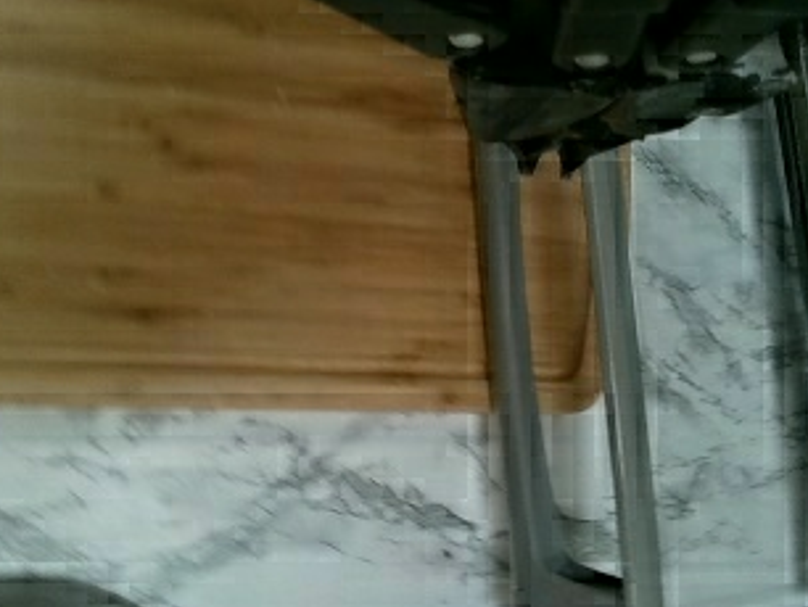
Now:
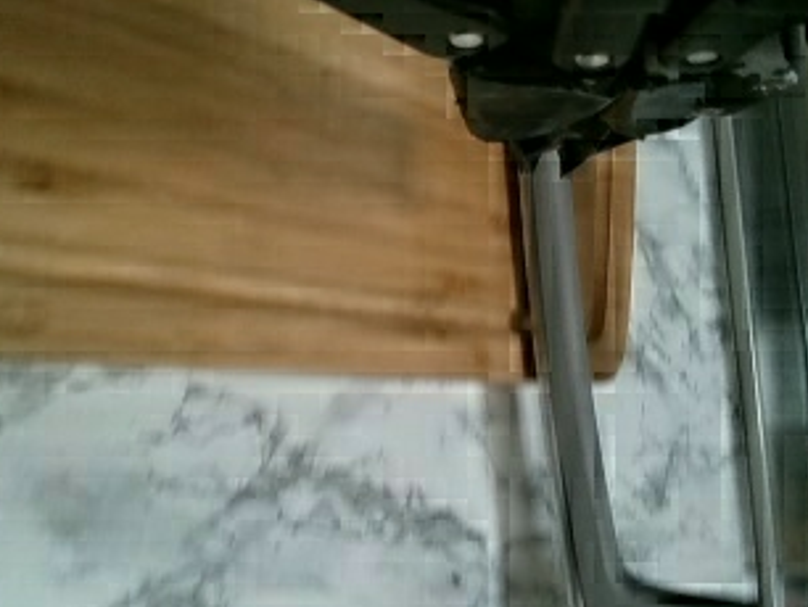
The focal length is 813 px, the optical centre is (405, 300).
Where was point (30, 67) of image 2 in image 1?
[133, 256]
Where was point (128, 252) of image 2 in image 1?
[187, 347]
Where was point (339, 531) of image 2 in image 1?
[349, 512]
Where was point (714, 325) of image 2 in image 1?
[764, 354]
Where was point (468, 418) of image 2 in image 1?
[466, 440]
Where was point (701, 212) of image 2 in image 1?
[744, 253]
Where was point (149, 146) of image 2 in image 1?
[200, 287]
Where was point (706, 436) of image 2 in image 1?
[746, 455]
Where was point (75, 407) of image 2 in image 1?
[173, 431]
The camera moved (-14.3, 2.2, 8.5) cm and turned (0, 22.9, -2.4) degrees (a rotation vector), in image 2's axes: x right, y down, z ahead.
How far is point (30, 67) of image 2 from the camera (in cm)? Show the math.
Same point in image 1: (133, 256)
Lens distortion: small
Without the rotation = (133, 256) rotated by (0, -22.9, 2.4) degrees = (-309, 222)
Disparity in x = -309 - 30 = -339 px
Pixels from centre = -309 - 405 = -714 px
Depth = (focal length * move right - pixels from centre * move ahead) / disparity = (813 * (-14.3) - (-714) * 8.5) / (-339) = (-11625.9 - (-6069)) / (-339) = -5556.9 / (-339) = 16.4 cm
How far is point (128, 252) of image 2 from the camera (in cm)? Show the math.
Same point in image 1: (187, 347)
Lens distortion: small
Without the rotation = (187, 347) rotated by (0, -22.9, 2.4) degrees = (-230, 338)
Disparity in x = -230 - 128 = -358 px
Pixels from centre = -230 - 405 = -635 px
Depth = (focal length * move right - pixels from centre * move ahead) / disparity = (813 * (-14.3) - (-635) * 8.5) / (-358) = (-11625.9 - (-5397.5)) / (-358) = -6228.4 / (-358) = 17.4 cm
